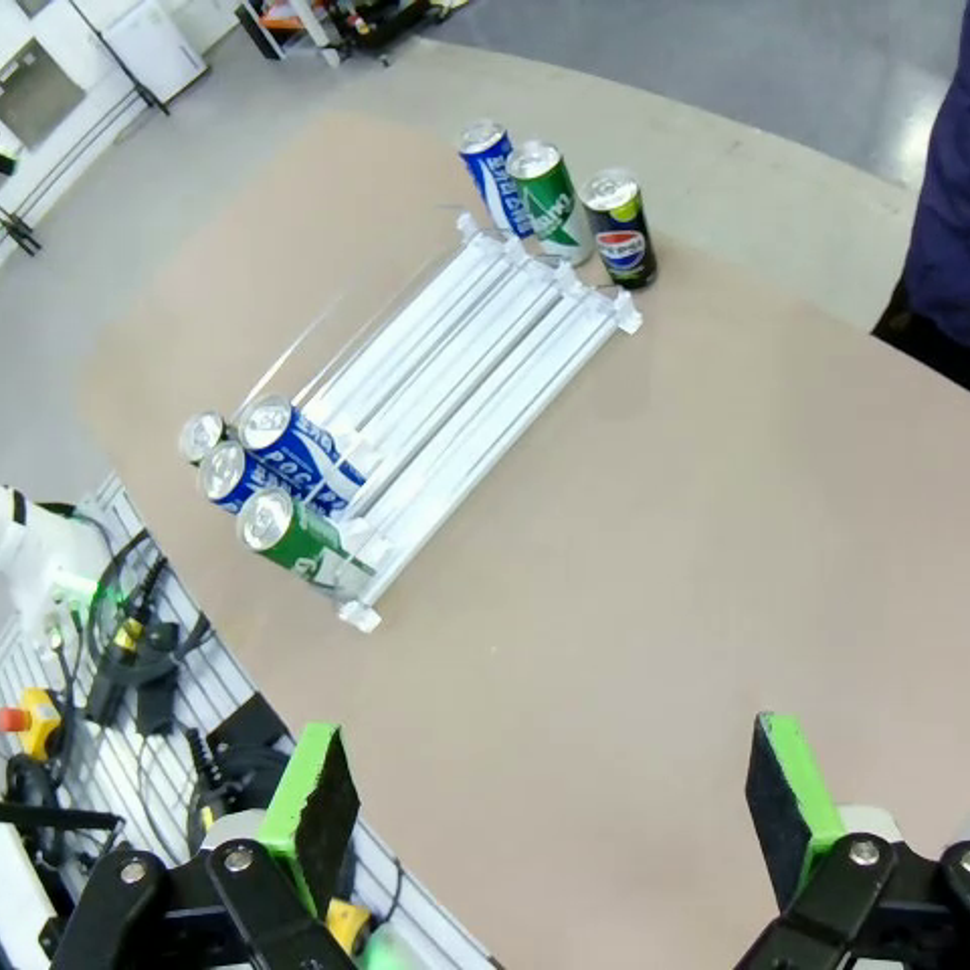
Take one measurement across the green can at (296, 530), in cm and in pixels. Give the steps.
True size ≈ 4.7 cm
Endpoints: (278, 563), (309, 510)
Size in pixels = √((309 - 278)² + (563 - 510)²) = 61 px
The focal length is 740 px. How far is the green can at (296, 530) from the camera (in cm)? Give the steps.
Distance from the camera = focal length × true size / size in pixels = 740 × 4.7 / 61 = 57.0 cm
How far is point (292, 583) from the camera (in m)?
0.669
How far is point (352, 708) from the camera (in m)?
0.602
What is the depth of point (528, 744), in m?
0.550
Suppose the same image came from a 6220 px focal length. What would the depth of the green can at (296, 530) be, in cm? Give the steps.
Distance from the camera = focal length × true size / size in pixels = 6220 × 4.7 / 61 = 479.2 cm
